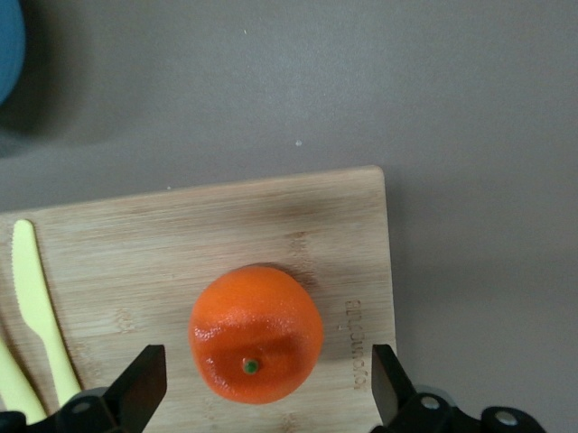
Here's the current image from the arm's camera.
The wooden board seen at x=272, y=226 sits 22.0 centimeters from the camera.
The small round reddish-orange fruit seen at x=257, y=335 sits 17.4 centimeters from the camera.
The surface at x=558, y=59 sits 21.0 centimeters from the camera.
The surface at x=296, y=202 sits 21.7 centimeters from the camera.
The surface at x=203, y=390 sits 24.5 centimeters from the camera.
The surface at x=199, y=190 sits 21.9 centimeters from the camera.
From the lens, the surface at x=61, y=234 is about 22.3 centimeters away.
By my estimate, the surface at x=237, y=361 is 17.6 centimeters from the camera.
